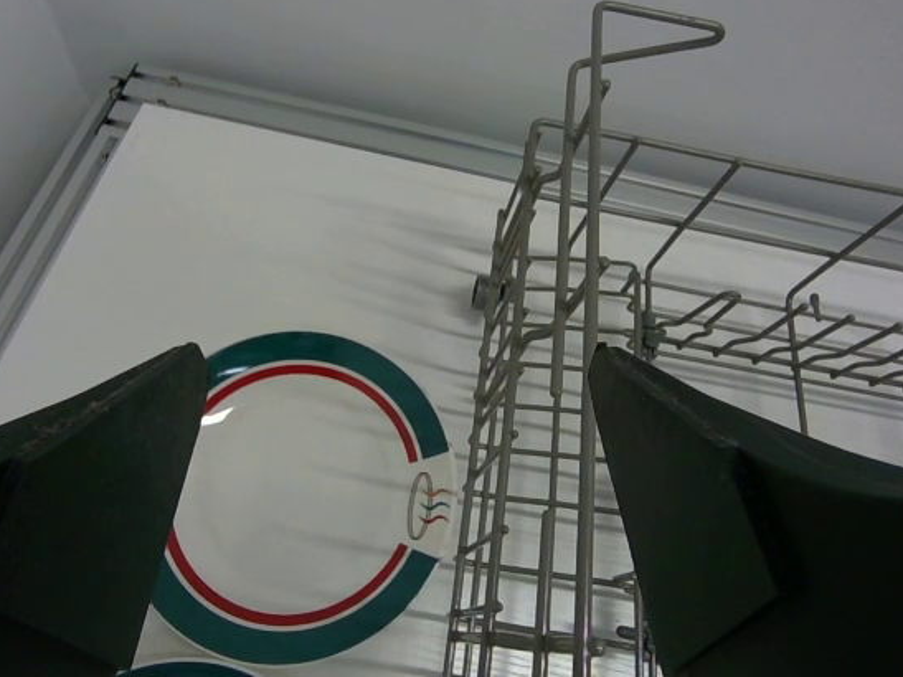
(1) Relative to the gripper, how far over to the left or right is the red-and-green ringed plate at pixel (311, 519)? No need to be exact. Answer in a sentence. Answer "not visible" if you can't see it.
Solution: The lateral shift required before the jaws line up with the red-and-green ringed plate at pixel (311, 519) is 6cm to the left.
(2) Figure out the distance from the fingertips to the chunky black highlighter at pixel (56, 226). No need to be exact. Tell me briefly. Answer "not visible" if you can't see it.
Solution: not visible
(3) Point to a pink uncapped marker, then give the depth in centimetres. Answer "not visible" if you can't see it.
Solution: not visible
